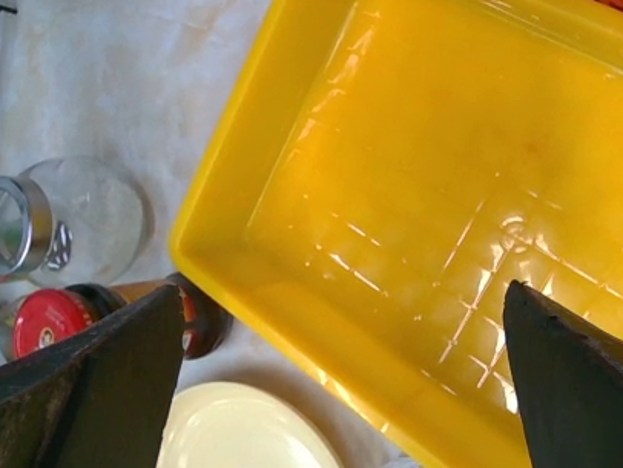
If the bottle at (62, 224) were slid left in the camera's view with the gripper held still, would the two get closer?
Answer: no
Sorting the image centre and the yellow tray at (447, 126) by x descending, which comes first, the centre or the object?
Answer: the object
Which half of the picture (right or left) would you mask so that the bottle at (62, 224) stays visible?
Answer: right
